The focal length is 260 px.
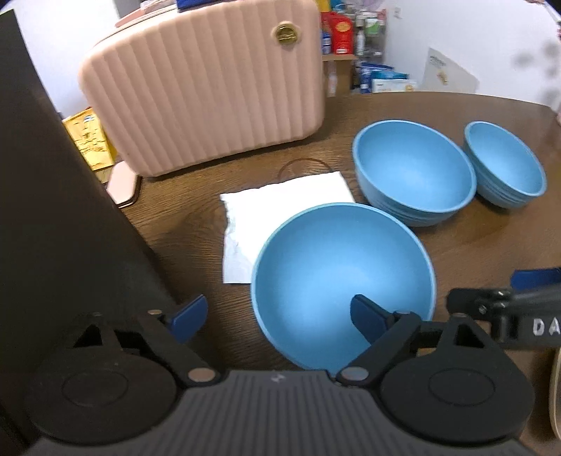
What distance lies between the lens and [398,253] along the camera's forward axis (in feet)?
0.742

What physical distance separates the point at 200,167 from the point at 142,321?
13.38 inches

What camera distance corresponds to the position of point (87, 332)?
7.1cm

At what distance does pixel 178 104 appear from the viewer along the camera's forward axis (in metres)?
0.279

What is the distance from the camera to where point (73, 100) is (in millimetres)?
1558

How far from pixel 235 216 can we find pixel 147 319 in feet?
0.787

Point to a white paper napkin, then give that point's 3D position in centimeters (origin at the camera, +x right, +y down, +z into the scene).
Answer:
(280, 203), at (0.1, -3.7, 32.8)

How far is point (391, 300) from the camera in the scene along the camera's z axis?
0.228 m

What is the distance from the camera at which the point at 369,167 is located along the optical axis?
30.8cm

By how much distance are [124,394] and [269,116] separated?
342mm

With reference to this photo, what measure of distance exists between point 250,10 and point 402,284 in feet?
1.039

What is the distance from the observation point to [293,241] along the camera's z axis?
240mm

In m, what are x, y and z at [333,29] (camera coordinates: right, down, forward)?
(0.353, -1.324, 1.291)

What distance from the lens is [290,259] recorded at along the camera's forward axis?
0.243 m

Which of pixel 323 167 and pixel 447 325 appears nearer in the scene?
pixel 447 325

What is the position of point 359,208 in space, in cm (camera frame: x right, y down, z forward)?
(7.2, -2.3, 22.9)

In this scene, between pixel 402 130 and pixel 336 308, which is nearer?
pixel 336 308

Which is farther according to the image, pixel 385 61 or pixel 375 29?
pixel 385 61
